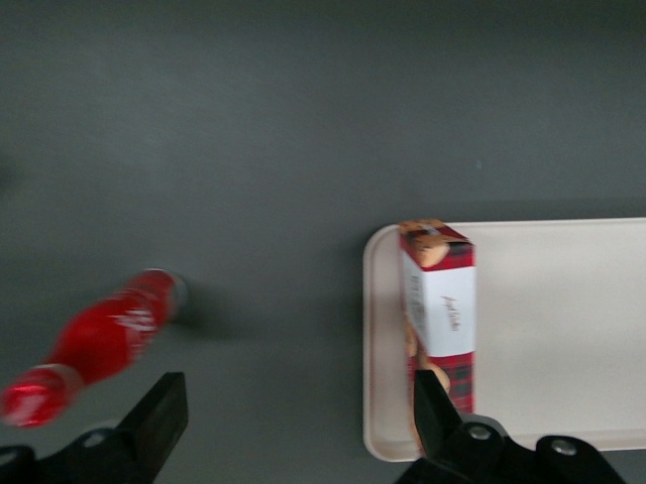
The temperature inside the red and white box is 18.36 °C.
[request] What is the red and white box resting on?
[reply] The red and white box is resting on a pale tray.
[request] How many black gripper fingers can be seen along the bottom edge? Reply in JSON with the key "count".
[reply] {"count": 2}
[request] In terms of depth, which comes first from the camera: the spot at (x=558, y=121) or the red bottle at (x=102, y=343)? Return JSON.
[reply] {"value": "red bottle at (x=102, y=343)"}
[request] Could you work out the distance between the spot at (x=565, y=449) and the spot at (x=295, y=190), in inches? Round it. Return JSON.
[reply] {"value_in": 13}
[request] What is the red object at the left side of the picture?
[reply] A red bottle
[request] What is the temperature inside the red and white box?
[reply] The temperature inside the red and white box is 18.36 °C.
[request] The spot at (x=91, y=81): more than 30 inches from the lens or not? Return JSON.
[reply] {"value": false}
